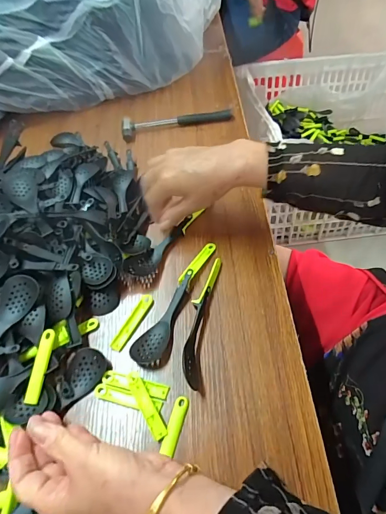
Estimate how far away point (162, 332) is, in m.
0.430
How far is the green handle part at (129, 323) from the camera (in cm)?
42.5
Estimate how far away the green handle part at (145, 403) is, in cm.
36.9
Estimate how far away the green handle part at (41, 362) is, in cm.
36.9
